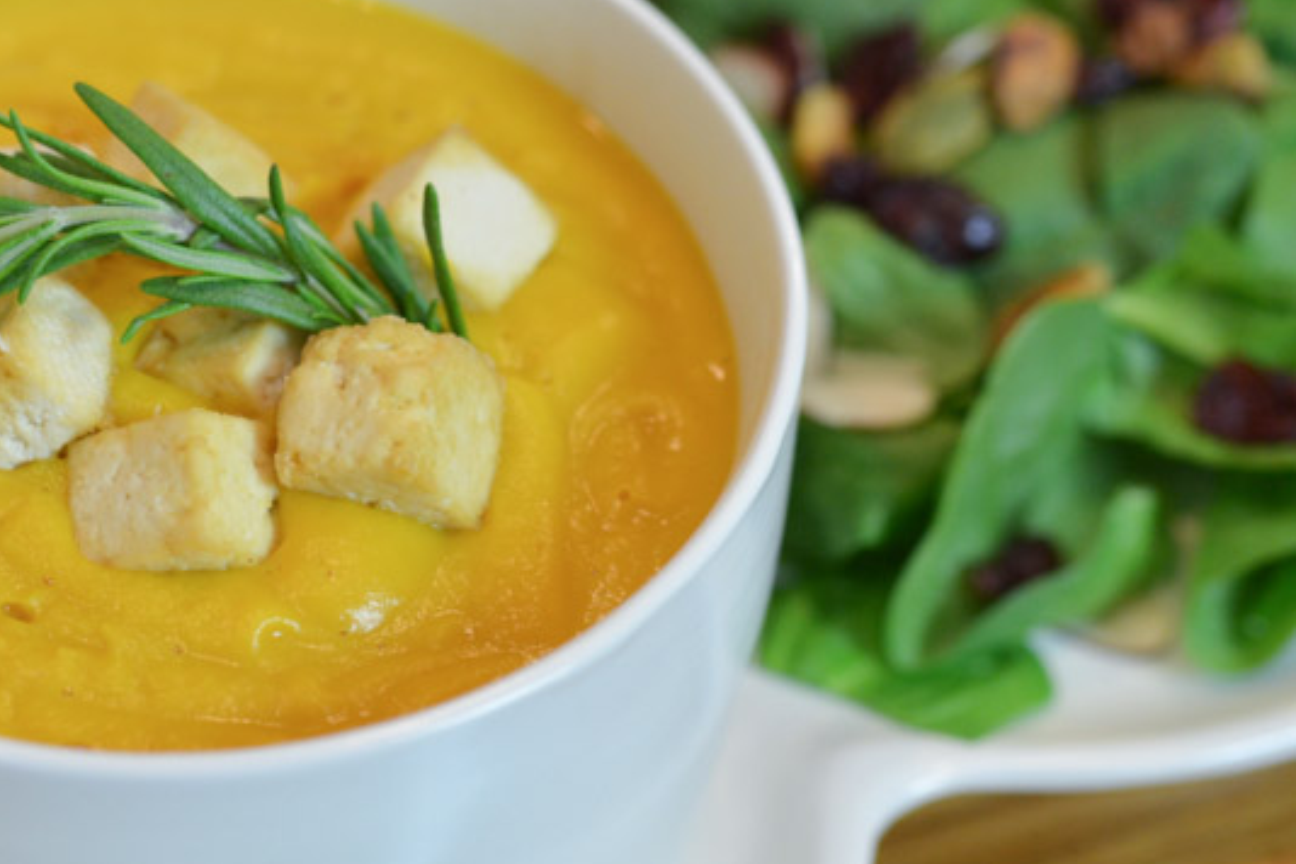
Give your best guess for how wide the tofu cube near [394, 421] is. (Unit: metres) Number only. 0.018
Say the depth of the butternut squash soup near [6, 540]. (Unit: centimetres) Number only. 24.6
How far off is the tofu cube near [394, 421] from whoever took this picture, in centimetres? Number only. 23.9
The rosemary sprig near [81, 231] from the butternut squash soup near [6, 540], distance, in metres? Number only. 0.026
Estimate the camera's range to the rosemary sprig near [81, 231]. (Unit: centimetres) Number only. 25.0
